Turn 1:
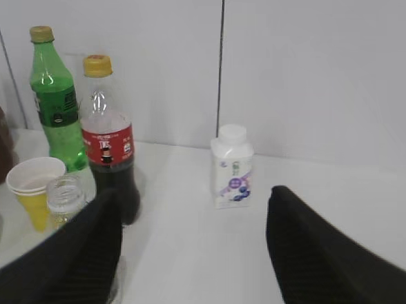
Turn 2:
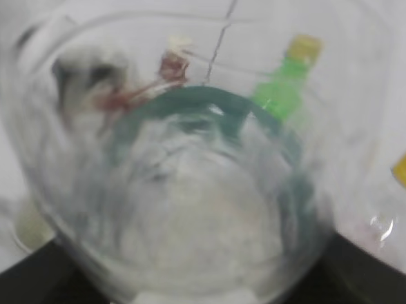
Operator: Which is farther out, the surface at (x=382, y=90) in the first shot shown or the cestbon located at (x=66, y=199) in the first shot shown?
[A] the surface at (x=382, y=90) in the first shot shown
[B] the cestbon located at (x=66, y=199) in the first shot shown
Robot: A
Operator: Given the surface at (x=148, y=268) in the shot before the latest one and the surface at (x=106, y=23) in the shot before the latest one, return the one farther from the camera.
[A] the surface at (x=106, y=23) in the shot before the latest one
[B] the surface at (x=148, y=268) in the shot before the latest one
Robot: A
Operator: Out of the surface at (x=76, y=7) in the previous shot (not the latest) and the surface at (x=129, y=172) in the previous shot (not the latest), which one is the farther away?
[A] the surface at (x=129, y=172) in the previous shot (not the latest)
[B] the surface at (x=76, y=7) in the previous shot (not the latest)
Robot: B
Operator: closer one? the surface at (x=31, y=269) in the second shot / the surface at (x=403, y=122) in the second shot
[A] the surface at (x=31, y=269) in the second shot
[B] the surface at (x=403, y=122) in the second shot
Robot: A
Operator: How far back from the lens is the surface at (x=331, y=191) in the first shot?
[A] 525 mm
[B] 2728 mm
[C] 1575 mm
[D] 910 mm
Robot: A
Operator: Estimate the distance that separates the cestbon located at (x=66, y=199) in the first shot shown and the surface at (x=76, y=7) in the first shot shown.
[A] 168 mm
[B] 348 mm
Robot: B
